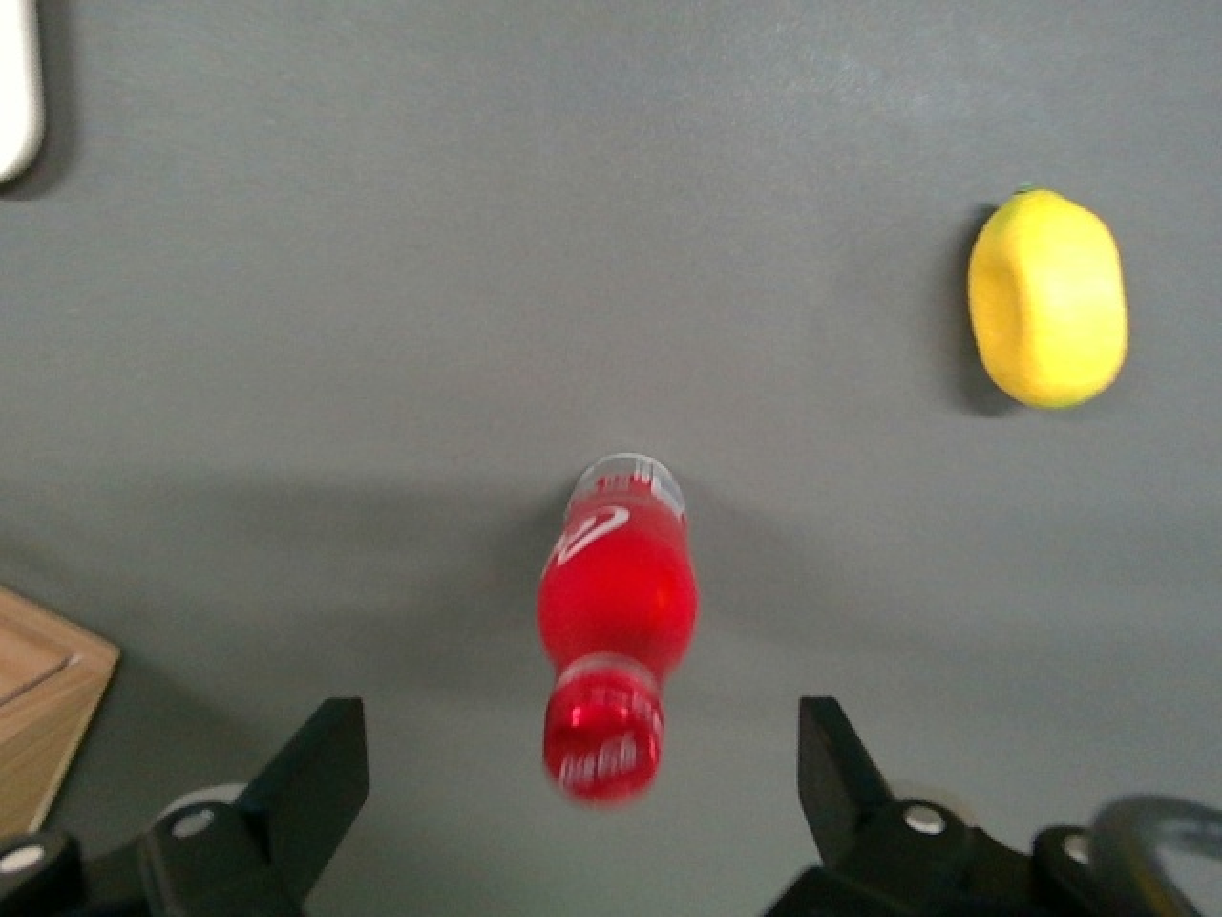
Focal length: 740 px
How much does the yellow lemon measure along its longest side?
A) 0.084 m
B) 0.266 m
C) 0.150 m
A)
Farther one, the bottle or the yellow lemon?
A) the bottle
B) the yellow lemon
B)
